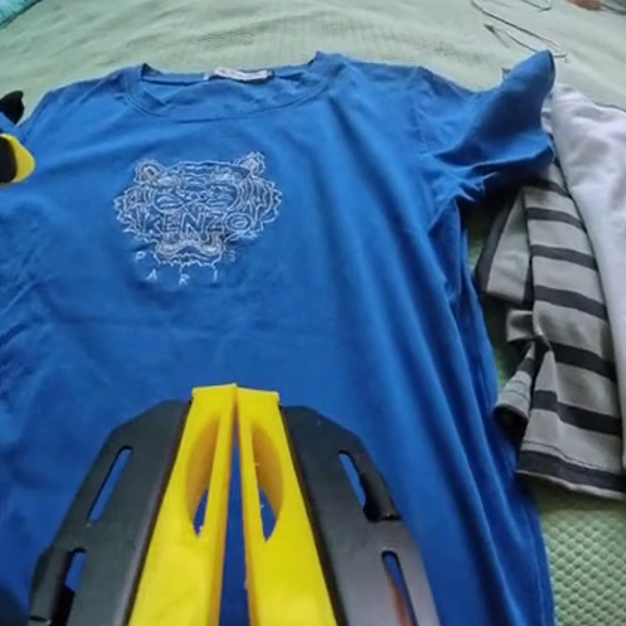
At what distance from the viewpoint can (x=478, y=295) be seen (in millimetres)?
256

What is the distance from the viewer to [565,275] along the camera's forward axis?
23.6 cm

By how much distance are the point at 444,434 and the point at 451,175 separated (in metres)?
0.189

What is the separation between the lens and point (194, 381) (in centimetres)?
22.6

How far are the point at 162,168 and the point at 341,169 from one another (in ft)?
0.447

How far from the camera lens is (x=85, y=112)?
0.354m

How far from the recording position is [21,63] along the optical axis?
1.591 ft

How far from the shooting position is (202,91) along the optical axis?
364mm

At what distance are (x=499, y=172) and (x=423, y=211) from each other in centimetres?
6.2

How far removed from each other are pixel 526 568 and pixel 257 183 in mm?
297

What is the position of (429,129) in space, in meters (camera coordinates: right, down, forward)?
(0.100, -0.157, 0.343)

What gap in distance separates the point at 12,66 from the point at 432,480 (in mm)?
744

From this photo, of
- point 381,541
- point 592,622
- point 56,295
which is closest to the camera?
point 381,541

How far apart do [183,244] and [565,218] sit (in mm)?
255

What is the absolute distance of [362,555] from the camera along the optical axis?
6.6cm

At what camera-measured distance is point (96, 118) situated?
0.347 meters

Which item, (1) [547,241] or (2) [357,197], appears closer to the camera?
(1) [547,241]

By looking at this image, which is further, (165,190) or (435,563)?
(165,190)

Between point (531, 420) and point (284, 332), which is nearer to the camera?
point (531, 420)

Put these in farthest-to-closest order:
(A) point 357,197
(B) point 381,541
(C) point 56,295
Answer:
1. (A) point 357,197
2. (C) point 56,295
3. (B) point 381,541

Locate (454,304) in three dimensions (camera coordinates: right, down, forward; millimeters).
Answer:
(86, -8, 250)

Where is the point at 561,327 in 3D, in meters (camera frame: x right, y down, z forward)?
(0.143, 0.002, 0.223)

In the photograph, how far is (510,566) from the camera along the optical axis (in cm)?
17.8
